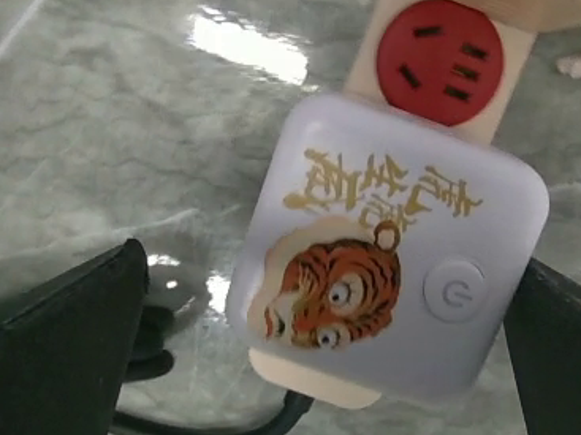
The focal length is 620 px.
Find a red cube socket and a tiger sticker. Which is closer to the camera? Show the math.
Red cube socket: pixel (440, 46), depth ≈ 17.6 cm
Tiger sticker: pixel (333, 299), depth ≈ 12.8 cm
Compare the depths: 12.8 < 17.6
Closer to the camera: tiger sticker
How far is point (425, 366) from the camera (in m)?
0.13
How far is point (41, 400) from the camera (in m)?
0.10
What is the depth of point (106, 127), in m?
0.21
